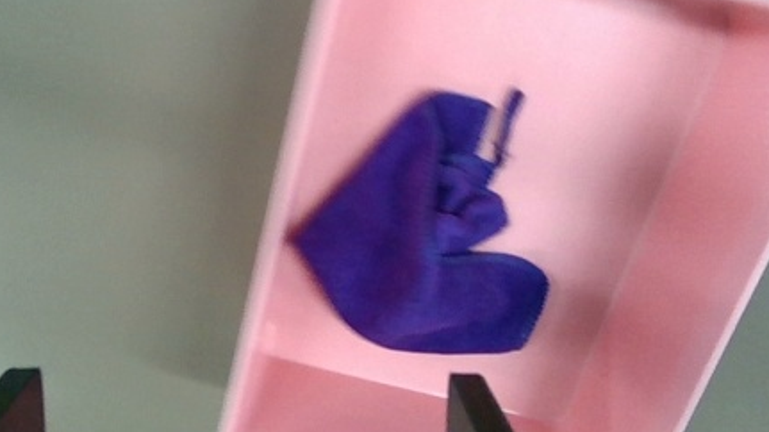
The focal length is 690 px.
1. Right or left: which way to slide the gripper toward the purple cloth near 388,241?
right
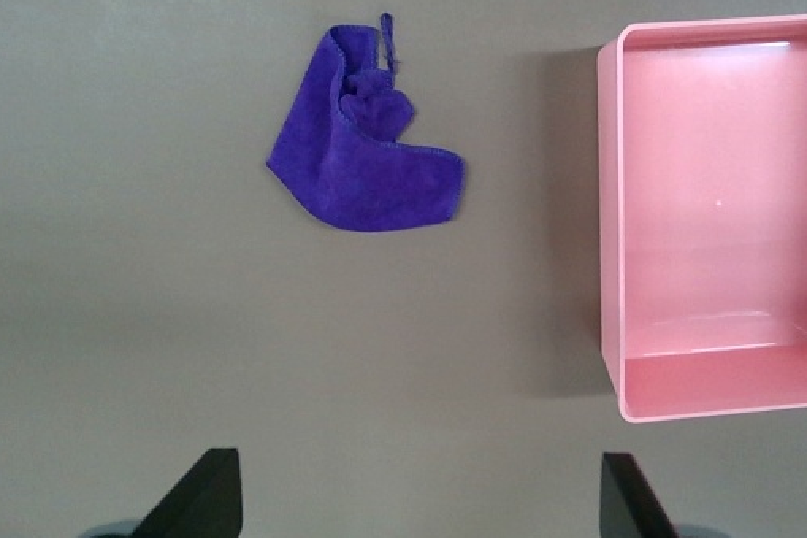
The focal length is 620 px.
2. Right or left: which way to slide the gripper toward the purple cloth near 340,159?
left
